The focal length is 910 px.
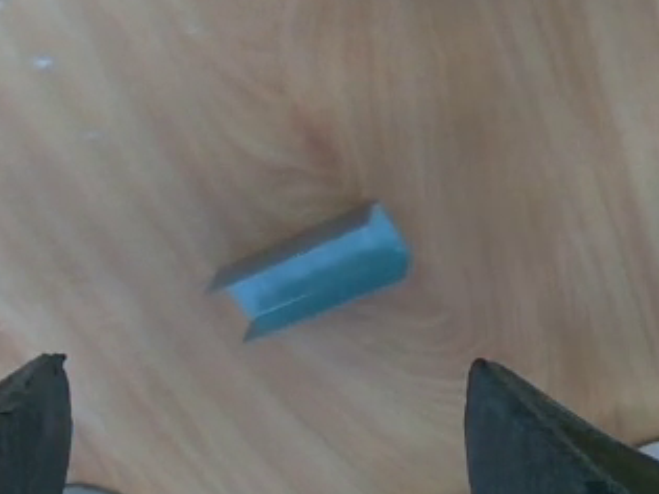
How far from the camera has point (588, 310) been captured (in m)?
0.160

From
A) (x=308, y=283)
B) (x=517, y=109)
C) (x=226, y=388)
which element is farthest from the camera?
(x=226, y=388)

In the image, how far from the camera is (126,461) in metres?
0.208

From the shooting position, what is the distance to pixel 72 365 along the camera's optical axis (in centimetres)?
19.3

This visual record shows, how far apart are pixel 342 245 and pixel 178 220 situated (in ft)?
0.105

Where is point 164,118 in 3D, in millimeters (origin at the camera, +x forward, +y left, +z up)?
(154, 29, 22)

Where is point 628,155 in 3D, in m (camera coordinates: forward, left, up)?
(0.143, -0.046, 0.014)

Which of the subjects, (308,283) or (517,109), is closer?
(517,109)

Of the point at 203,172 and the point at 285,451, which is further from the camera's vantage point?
the point at 285,451

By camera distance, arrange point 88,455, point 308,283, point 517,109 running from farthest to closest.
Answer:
1. point 88,455
2. point 308,283
3. point 517,109

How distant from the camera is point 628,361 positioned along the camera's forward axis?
0.165m

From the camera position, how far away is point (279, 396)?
0.611 feet

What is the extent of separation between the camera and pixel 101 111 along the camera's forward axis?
15.6 cm

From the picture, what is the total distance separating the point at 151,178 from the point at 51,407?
0.157ft

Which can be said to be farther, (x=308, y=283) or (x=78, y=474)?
(x=78, y=474)

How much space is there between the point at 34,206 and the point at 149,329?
0.034 m

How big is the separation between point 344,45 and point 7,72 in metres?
0.060

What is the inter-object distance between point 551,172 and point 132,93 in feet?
0.230

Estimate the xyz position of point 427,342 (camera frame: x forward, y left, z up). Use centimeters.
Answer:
(17.1, -1.8, -1.8)

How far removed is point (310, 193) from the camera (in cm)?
15.7

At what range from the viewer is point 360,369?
0.178 metres

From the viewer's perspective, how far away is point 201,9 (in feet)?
0.465
